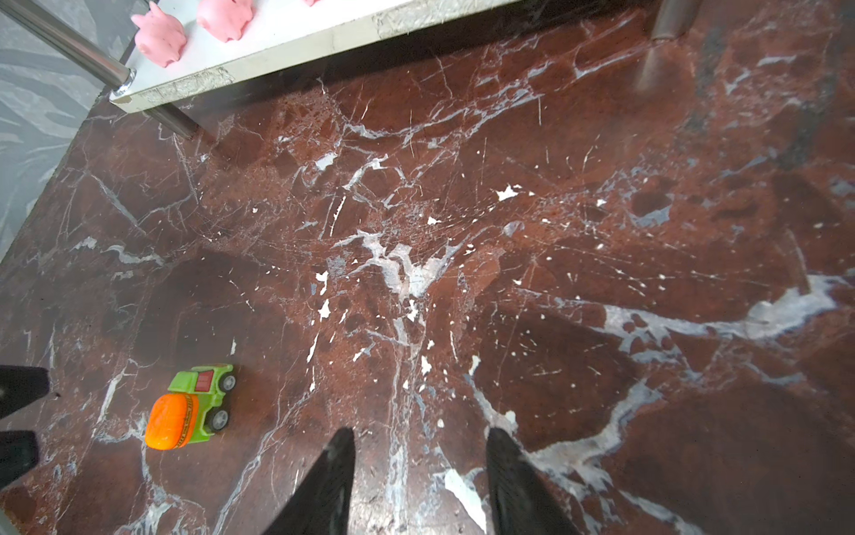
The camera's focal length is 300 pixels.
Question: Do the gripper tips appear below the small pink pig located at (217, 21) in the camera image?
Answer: Yes.

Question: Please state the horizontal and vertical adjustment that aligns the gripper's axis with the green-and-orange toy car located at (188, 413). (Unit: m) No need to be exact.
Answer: Shift 0.14 m left and 0.07 m down.

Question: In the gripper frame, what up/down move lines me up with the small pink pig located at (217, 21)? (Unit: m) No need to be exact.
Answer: Shift 0.14 m up.

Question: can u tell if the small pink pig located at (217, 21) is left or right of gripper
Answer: Hmm, left.

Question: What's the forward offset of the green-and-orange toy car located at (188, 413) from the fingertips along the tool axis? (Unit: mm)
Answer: It's 72 mm.

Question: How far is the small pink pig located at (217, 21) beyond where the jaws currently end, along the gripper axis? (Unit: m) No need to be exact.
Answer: 0.22 m forward.

